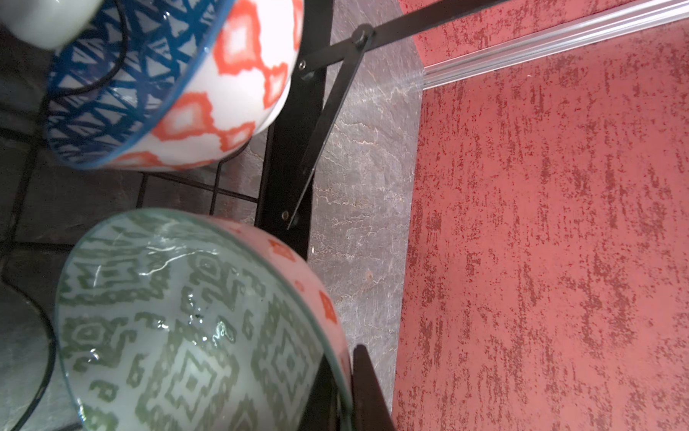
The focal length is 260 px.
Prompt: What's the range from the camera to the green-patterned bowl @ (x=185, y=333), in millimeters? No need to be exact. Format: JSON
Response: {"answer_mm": 130}

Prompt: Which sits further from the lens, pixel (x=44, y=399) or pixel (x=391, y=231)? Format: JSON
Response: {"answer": "pixel (x=391, y=231)"}

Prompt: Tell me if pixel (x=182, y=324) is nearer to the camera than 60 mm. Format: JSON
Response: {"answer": false}

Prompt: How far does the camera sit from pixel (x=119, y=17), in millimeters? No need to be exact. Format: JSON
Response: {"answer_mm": 115}

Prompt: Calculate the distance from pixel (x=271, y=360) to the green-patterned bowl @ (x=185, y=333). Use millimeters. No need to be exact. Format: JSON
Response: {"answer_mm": 46}

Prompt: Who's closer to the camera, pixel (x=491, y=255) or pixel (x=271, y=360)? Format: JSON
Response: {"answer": "pixel (x=271, y=360)"}

